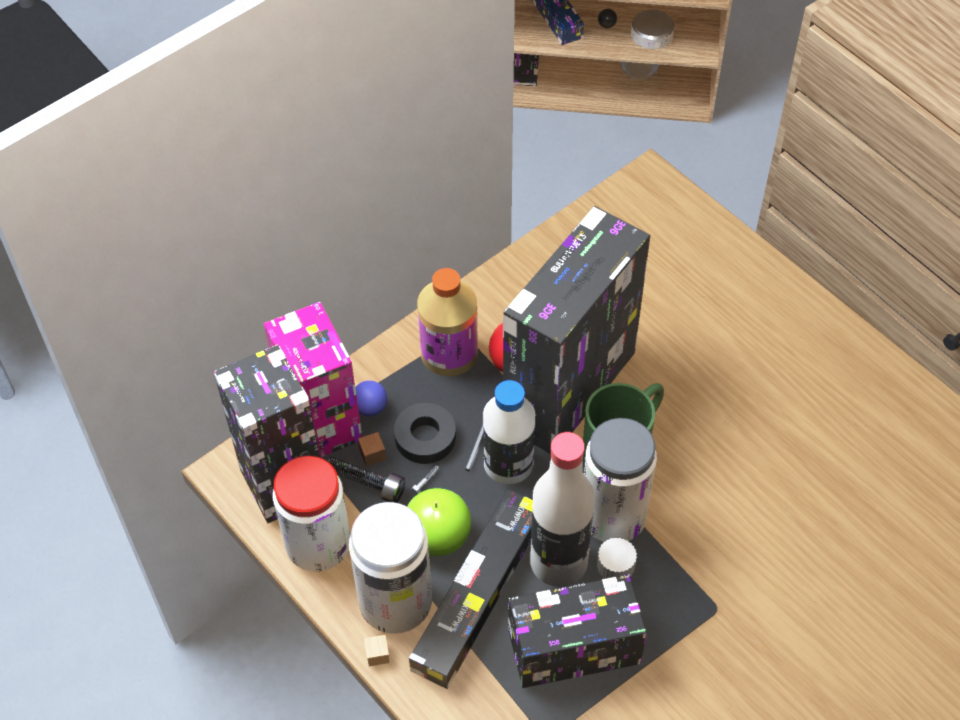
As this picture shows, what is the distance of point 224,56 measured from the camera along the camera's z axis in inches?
67.04

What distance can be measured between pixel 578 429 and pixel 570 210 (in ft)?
1.03

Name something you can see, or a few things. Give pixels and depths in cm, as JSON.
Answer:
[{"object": "cap", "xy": [616, 558], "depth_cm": 157.6}]

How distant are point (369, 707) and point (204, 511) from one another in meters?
0.44

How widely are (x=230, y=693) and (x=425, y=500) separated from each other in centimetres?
105.7

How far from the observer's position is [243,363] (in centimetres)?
151.3

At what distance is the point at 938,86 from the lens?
2.24m

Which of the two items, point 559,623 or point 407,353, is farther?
point 407,353

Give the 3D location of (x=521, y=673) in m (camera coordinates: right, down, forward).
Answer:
(0.041, 0.308, 1.505)

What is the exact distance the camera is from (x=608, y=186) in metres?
1.89

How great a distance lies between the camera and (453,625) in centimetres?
152.6

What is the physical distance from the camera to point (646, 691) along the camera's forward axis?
4.995 feet

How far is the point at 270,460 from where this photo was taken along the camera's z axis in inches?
60.58

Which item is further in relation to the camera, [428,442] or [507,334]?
[428,442]

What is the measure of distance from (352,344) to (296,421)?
79.3cm

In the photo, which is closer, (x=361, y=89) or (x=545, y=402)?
(x=545, y=402)

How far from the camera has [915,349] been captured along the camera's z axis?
2551mm

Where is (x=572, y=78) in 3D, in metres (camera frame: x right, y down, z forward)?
(0.196, -0.597, 3.252)
